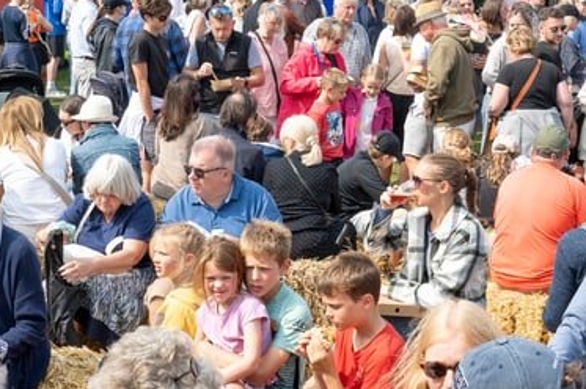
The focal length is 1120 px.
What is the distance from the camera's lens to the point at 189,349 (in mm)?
2909

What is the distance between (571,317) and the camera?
462 cm

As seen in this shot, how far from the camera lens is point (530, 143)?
8507 millimetres

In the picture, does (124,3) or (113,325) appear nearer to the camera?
(113,325)

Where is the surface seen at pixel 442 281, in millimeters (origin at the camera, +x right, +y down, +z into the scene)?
(697, 408, 5253)

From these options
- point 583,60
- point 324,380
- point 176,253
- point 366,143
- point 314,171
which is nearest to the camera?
point 324,380

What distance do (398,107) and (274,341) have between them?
18.1 feet

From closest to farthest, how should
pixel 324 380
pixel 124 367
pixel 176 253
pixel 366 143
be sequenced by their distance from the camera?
pixel 124 367, pixel 324 380, pixel 176 253, pixel 366 143

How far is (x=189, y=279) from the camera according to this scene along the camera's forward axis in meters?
5.06

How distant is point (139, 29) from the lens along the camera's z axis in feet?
32.7

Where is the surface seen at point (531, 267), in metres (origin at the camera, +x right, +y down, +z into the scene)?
(1.33, 0.41, 6.27)

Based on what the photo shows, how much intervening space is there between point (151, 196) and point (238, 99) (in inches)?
39.0

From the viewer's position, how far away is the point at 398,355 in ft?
14.2

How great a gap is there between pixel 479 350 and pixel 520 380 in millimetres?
153

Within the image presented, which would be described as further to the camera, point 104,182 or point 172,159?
point 172,159

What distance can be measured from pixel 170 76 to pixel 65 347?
12.5 ft

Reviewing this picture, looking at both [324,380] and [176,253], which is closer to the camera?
[324,380]

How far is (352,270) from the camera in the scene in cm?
429

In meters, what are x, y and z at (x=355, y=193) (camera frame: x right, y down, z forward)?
(0.39, 0.00, 7.05)

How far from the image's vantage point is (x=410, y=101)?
9.99 meters

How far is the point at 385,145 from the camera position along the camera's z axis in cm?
722

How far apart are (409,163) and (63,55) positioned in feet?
39.4

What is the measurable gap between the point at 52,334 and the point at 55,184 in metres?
1.20
